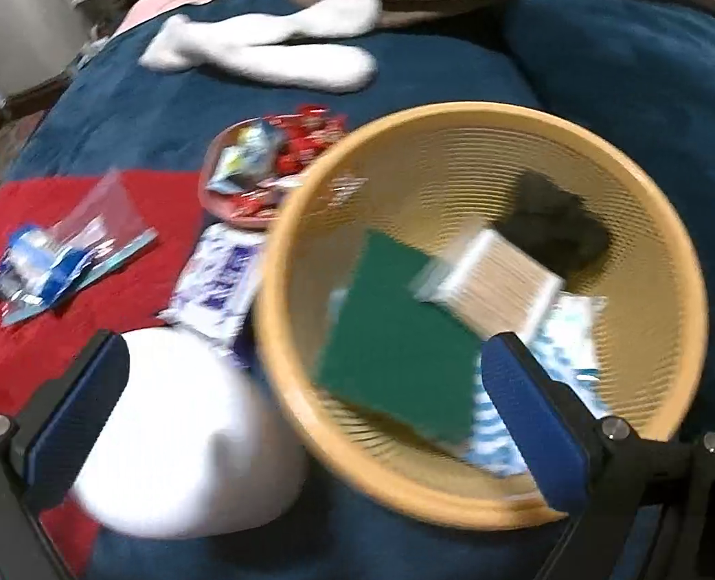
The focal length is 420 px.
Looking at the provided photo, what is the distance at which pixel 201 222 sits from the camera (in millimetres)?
386

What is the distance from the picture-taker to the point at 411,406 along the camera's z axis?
226 millimetres

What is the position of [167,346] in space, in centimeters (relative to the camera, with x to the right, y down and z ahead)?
(-8.2, 2.7, 17.1)

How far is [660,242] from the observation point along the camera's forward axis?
9.17 inches

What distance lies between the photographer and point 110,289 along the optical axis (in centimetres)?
35.1

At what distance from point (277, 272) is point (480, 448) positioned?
0.518ft

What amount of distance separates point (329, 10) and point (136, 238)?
432 mm

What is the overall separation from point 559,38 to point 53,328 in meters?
0.581

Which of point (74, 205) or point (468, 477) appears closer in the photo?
point (468, 477)

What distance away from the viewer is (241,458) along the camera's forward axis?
0.155 meters

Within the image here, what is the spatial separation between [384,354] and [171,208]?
28.2cm

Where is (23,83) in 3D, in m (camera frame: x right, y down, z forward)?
(-1.467, -0.869, 1.257)

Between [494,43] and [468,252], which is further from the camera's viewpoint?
[494,43]

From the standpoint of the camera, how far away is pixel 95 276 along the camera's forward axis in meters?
0.351

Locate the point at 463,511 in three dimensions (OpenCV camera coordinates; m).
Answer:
(0.049, 0.098, 0.164)

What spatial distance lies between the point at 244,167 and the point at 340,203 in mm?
139

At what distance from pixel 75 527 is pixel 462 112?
0.446 m

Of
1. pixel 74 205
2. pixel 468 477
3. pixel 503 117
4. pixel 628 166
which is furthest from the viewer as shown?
pixel 74 205

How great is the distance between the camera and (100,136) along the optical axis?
18.42 inches

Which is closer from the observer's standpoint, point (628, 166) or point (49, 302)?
point (628, 166)

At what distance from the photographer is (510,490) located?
184 millimetres

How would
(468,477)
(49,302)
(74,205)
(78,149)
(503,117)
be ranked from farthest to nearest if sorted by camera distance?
(78,149) → (74,205) → (49,302) → (503,117) → (468,477)

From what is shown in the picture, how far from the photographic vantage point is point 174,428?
0.151 metres
